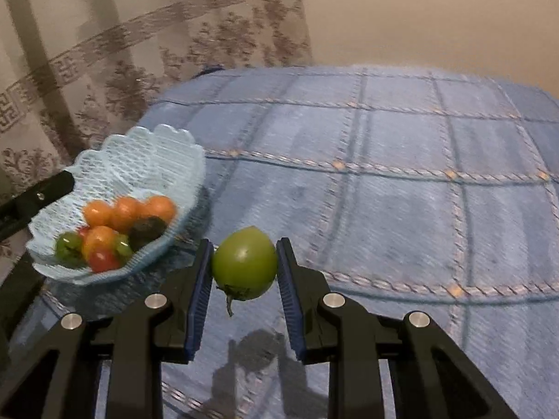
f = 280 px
Operator: Sweeping sideways from the photo's centre, which direction gets you to the edge without ever passing the red tomato located at 102,260, right or left?
Robot: Right.
Operator: If a gripper meant to grasp the leftmost of the red tomato located at 102,260 or the green fruit located at 246,260 in the image slipped onto the other one, which did it end up grasping?
Robot: The green fruit.
Operator: Is a left pan the correct fix for the basket located at 140,164 being off-centre?
Robot: Yes.
